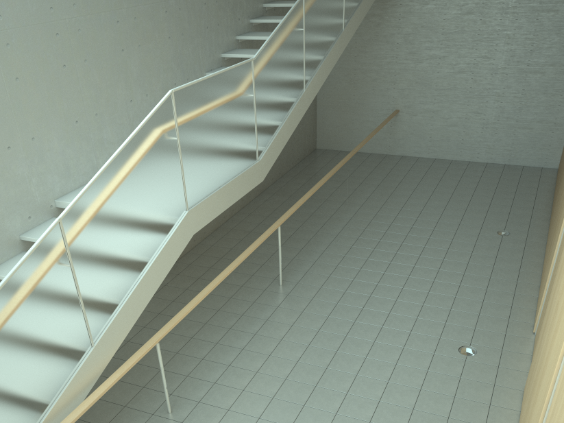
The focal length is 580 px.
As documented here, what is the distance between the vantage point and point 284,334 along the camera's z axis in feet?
21.1

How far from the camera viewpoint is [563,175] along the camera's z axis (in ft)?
27.2

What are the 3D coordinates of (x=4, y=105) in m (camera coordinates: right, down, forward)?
(-2.44, -0.89, 5.45)

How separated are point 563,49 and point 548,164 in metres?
1.87

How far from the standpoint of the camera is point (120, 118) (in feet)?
22.8

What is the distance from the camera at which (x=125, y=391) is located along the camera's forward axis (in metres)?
5.56

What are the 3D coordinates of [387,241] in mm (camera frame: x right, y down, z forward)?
(1529, 445, 8660)

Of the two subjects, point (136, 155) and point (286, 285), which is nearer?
point (136, 155)

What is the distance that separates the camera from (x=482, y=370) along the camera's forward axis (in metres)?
5.72

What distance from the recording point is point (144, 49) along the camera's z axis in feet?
23.9

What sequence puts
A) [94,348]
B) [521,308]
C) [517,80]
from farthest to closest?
[517,80]
[521,308]
[94,348]

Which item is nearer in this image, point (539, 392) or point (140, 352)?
point (539, 392)

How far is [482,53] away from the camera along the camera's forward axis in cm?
1130

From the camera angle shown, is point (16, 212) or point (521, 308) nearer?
point (16, 212)

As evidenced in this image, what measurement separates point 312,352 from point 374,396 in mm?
956

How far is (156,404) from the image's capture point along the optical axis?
17.6 ft

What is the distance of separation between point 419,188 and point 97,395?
25.1 feet

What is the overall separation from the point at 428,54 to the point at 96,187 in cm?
873

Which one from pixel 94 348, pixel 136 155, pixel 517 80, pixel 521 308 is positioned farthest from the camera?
pixel 517 80

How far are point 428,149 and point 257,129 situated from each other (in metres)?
6.34

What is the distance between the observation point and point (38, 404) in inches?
150

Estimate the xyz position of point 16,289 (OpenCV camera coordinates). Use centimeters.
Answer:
(-167, 48, 362)

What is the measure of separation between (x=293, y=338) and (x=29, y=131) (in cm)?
331
